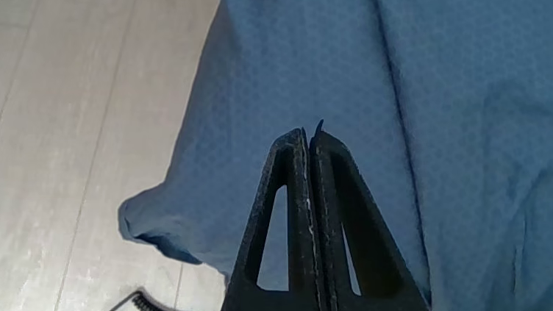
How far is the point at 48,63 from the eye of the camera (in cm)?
94.3

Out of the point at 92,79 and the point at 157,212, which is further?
the point at 92,79

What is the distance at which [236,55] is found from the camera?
0.33 metres

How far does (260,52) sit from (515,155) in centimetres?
17.2

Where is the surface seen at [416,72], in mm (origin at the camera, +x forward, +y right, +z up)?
(291, 84, 50)

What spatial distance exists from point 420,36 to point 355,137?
2.86 inches

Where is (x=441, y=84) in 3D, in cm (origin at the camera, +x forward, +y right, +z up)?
(29.1, 9.9, 4.3)

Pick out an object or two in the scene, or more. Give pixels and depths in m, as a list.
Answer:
- floor (14, 184): 0.876 m

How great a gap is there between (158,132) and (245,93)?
63.0 centimetres

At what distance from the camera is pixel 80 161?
2.925ft

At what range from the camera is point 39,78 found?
0.93 m

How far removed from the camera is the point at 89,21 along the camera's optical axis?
3.186ft

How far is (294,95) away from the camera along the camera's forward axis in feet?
1.00

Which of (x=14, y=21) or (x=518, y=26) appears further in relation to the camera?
(x=14, y=21)

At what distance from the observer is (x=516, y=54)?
0.967 feet

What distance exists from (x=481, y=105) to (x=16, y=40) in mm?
951

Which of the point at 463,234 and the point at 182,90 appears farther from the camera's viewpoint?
the point at 182,90

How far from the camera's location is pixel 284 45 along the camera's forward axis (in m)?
0.31
